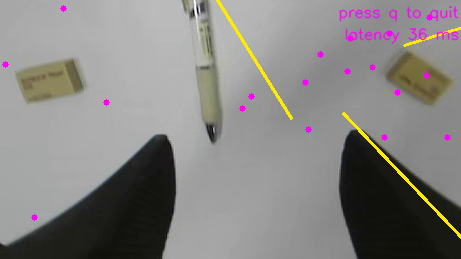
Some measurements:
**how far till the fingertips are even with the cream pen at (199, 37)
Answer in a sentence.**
In the gripper's forward direction, the gap from the tips to the cream pen at (199, 37) measures 5.2 inches.

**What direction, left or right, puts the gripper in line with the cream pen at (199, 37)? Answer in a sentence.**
The lateral correction needed for the cream pen at (199, 37) is to the left.

